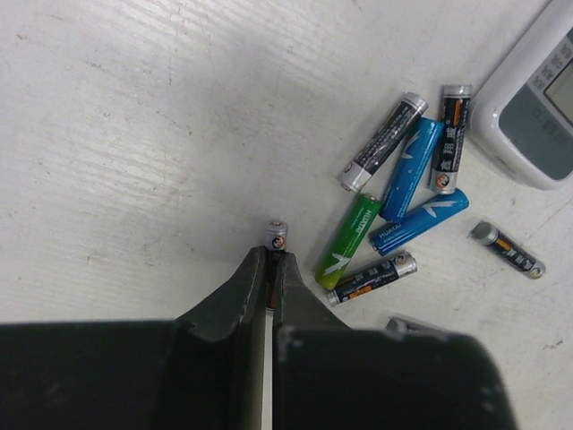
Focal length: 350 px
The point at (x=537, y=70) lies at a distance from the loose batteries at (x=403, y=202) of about 6.4 cm.
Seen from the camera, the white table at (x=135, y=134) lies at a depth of 12.7 cm.
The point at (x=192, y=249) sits 14.7 cm from the camera.
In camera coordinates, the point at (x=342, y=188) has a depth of 14.6 cm.
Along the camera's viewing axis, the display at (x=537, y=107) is 12.8 cm out.
